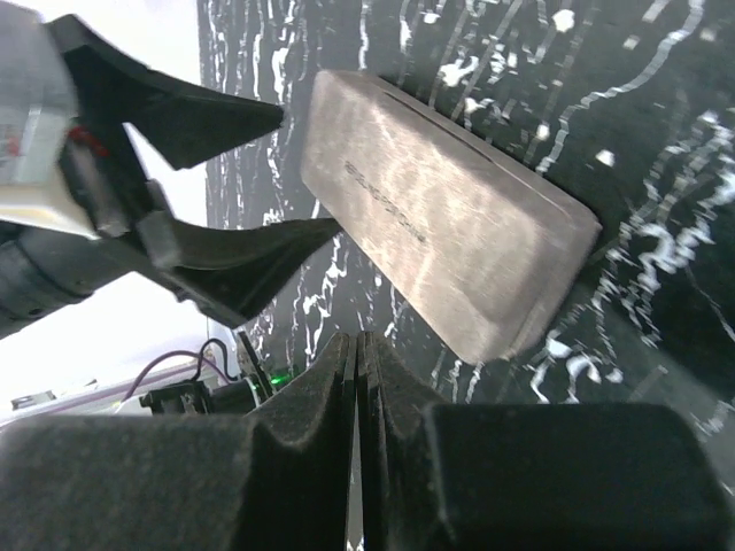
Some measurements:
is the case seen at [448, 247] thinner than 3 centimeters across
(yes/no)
no
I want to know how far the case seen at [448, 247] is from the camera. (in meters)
0.168
